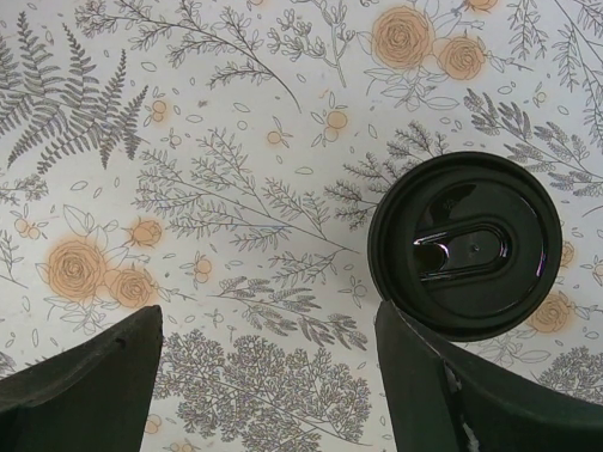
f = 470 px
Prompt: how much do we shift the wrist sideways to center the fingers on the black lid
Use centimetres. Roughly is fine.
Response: right 9 cm

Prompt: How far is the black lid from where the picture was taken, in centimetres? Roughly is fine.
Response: roughly 21 cm

